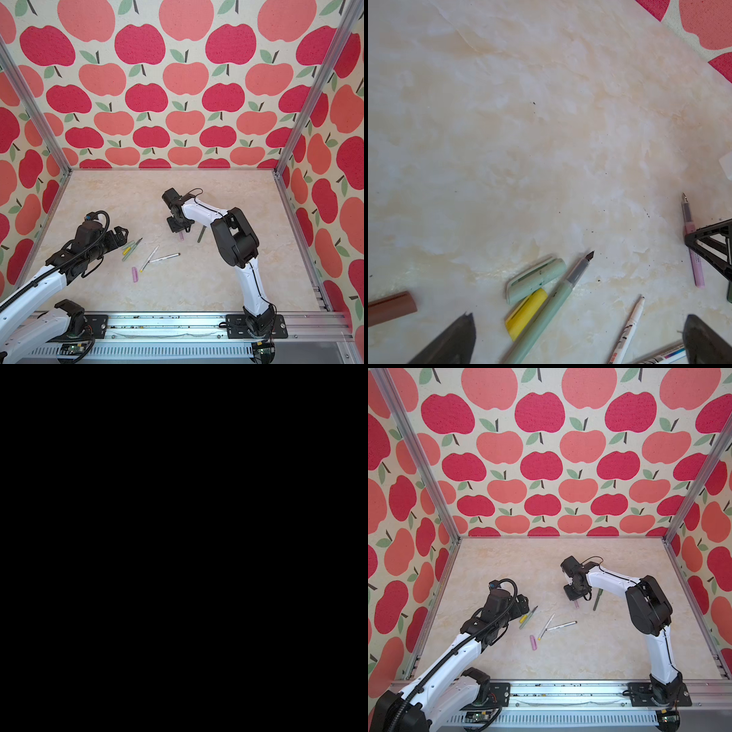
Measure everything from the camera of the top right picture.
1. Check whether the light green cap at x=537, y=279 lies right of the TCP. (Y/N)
N.
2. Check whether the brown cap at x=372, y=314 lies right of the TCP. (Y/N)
N.
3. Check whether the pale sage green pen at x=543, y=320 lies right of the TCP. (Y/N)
N.
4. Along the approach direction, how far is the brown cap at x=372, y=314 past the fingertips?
3.9 centimeters forward.
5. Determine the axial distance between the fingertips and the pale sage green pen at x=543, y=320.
I'd say 6.8 centimeters.
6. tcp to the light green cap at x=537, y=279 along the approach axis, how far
8.5 centimeters ahead.
